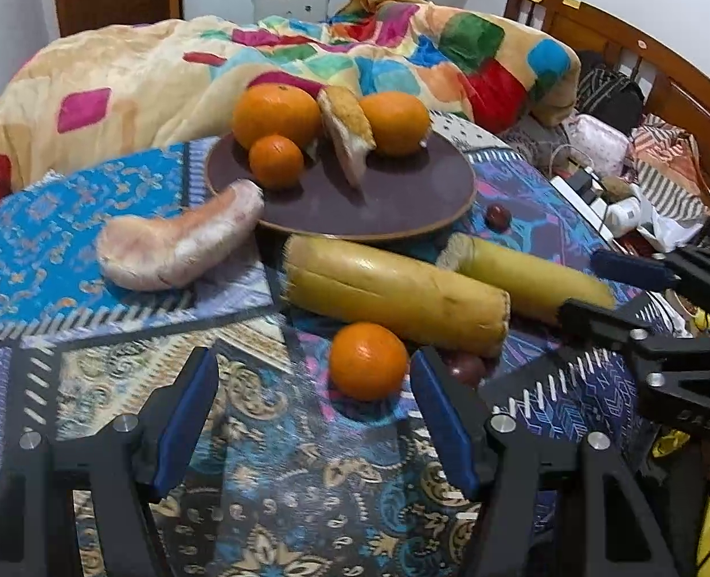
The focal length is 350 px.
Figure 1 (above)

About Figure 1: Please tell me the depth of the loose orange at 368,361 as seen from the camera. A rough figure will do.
Depth: 13cm.

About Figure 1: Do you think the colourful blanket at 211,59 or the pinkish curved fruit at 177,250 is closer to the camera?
Closer: the pinkish curved fruit

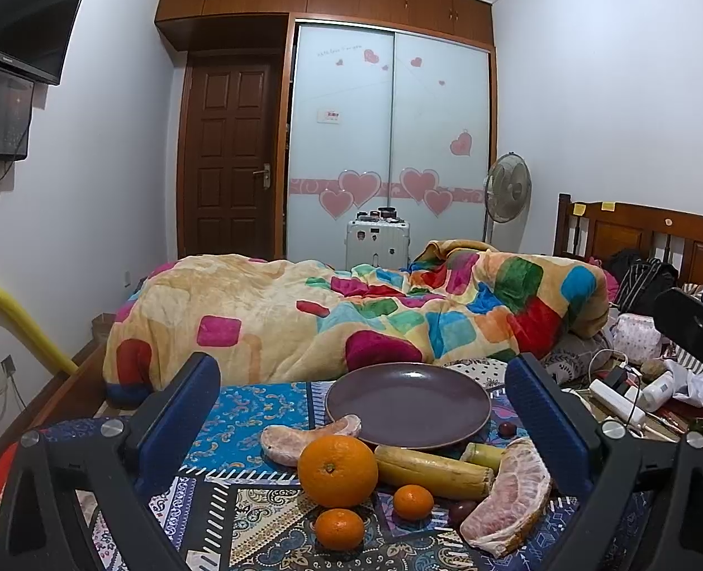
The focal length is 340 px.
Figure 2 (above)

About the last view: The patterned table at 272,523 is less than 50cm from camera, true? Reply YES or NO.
YES

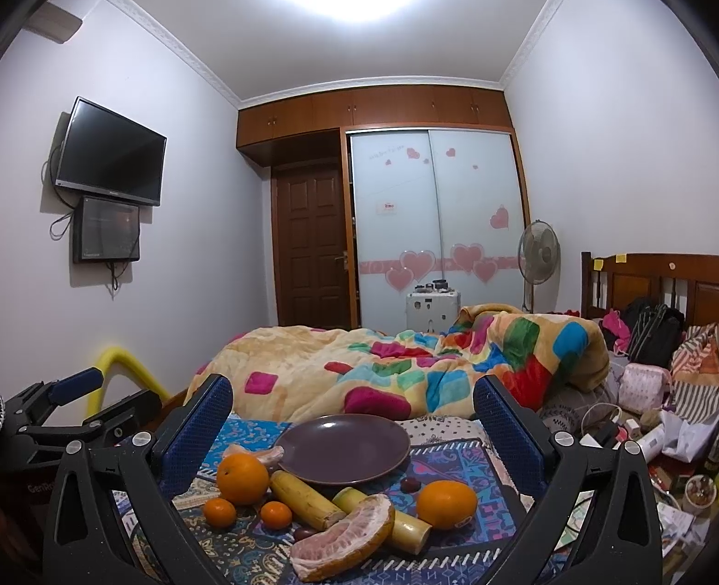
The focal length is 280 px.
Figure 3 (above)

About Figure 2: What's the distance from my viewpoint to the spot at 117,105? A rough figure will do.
It's about 145cm away.

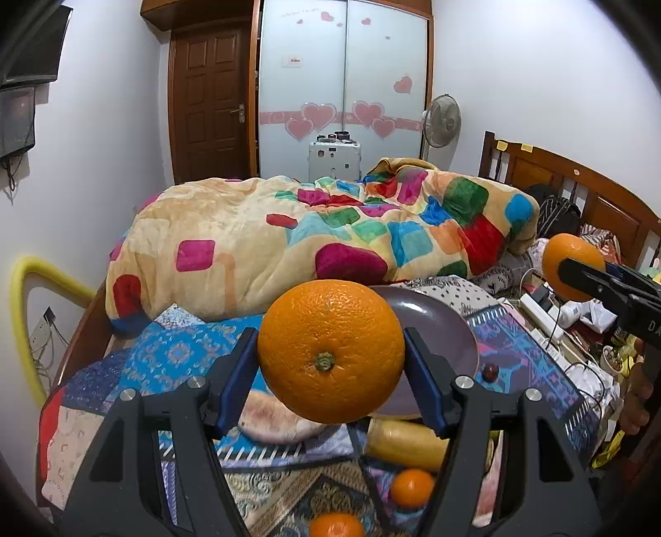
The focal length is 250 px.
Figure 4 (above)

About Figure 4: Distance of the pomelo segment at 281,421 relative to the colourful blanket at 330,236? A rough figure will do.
My estimate is 39cm.

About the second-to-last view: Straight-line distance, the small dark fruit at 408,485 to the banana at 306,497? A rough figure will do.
My estimate is 12cm.

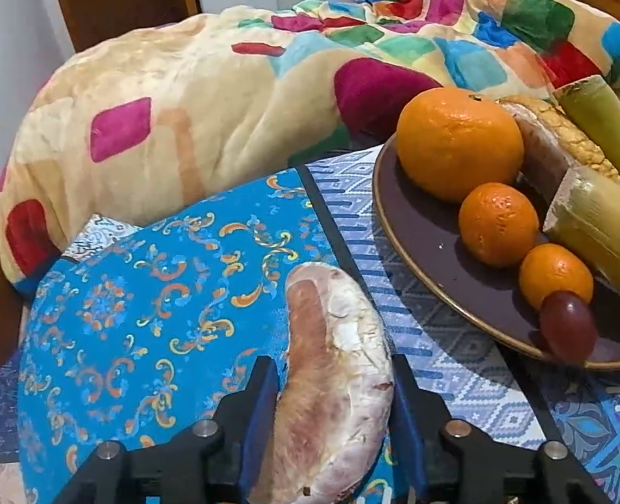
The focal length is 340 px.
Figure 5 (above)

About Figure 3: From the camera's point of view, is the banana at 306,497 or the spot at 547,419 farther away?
Looks like the spot at 547,419.

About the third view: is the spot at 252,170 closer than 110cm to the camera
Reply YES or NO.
NO

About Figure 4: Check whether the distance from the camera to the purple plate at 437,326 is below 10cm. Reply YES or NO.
NO

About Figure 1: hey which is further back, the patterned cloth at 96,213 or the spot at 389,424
It's the patterned cloth at 96,213.

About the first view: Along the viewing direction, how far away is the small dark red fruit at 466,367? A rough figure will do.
Roughly 15cm.

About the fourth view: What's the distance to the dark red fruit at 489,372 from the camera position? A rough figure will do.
Around 22cm.

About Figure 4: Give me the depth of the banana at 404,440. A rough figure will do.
15cm or so.

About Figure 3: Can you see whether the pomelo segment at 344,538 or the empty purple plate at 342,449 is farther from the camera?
The empty purple plate is deeper.

